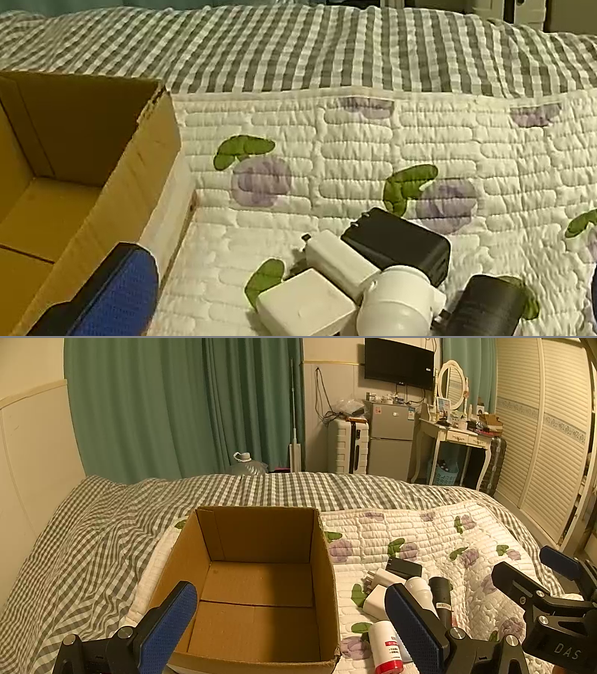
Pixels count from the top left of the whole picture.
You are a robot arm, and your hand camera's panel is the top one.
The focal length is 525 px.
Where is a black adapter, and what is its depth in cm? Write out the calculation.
Location: (399, 242)
Endpoints: (349, 225), (448, 268)
Size in pixels = √((448 - 349)² + (268 - 225)²) = 108 px
Real size ≈ 7.3 cm
Depth = focal length · real size / size in pixels = 525 · 7.3 / 108 = 35.5 cm
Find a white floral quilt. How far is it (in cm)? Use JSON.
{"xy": [547, 175], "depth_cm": 39.3}
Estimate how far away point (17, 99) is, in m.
0.36
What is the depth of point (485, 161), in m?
0.40
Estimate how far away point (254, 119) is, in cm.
43.1
